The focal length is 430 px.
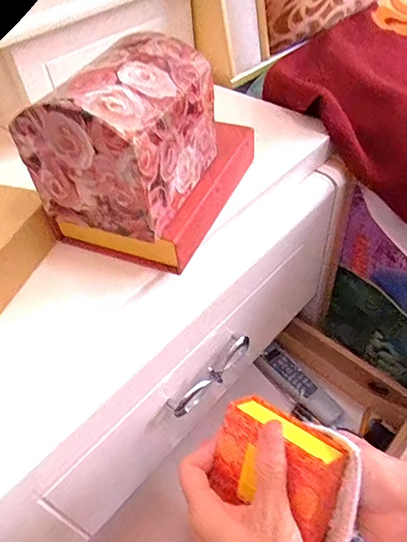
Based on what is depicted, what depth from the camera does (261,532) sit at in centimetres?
25.2

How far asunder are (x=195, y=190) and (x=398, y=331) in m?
0.392

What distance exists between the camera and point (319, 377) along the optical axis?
0.688m

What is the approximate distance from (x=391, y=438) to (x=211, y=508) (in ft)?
1.420

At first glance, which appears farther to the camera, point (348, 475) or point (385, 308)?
point (385, 308)

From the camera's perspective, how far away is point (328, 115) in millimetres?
483

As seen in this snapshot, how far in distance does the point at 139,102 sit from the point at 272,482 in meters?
0.248

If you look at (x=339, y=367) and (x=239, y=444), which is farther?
(x=339, y=367)

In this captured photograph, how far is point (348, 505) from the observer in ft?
0.881

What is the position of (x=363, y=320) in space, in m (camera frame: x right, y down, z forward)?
(0.242, 0.075, 0.648)

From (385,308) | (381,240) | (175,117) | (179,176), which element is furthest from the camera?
(385,308)

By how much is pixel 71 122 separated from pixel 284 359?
1.747 feet

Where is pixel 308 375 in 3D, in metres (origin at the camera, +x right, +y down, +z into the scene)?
(0.169, 0.169, 0.695)

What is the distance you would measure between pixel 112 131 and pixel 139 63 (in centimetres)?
7.3

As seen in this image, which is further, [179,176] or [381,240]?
[381,240]

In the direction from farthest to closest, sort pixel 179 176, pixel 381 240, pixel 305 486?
1. pixel 381 240
2. pixel 179 176
3. pixel 305 486

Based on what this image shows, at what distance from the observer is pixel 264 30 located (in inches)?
22.79

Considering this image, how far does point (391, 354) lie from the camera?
0.616 meters

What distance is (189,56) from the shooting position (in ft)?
1.044

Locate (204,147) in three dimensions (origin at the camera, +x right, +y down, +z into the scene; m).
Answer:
(0.000, -0.102, 0.355)

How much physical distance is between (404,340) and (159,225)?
1.422 feet

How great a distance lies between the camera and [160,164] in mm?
288

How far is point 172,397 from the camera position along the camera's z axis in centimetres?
40.6
